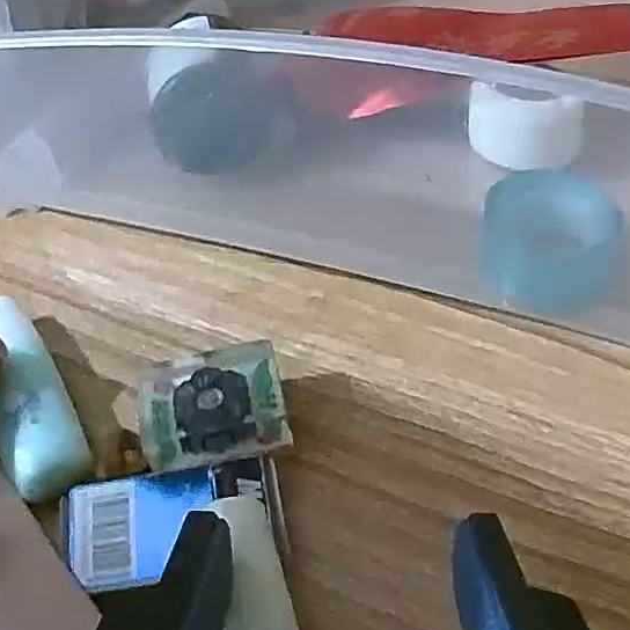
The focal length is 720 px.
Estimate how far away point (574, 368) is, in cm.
17.6
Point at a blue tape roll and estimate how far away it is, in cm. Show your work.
Position in the image: (551, 225)
Edges: (482, 231), (618, 250)
Size in the image = √((618 - 482)² + (250 - 231)²) = 137 px
True size ≈ 3.3 cm
Depth = focal length · true size / size in the image = 720 · 3.3 / 137 = 17.3 cm
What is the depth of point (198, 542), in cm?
11.0
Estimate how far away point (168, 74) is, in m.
0.17
